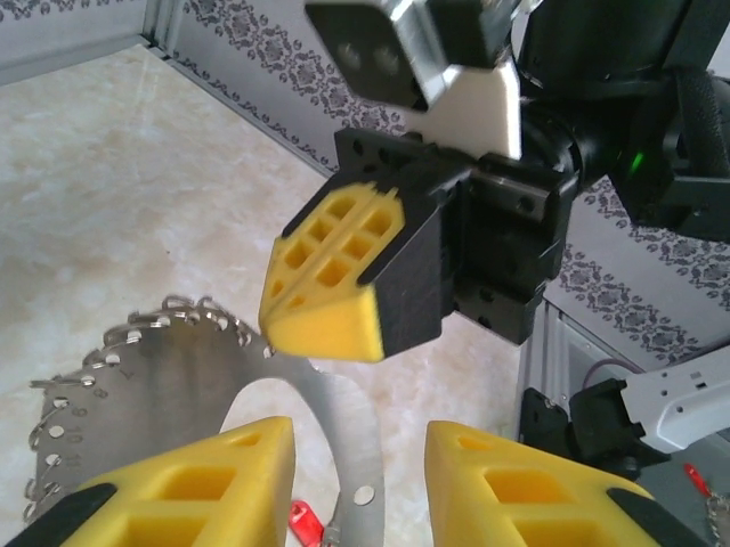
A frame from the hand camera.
how far away is the spot at [48, 235] from the camera in this shot
Answer in millimetres. No need to be exact. -> It's about 408mm away.
Estimate the distance between the camera and the spot at [437, 197]. Answer in millimetres. No need to be exact. -> Maybe 152mm.
Can you measure the spot at [430, 172] to the spot at [437, 197]? Answer in millimetres. No need to be exact. -> About 12mm.
In terms of depth, which comes first from the camera: the spot at [294, 323] or the spot at [692, 204]? -> The spot at [294, 323] is in front.
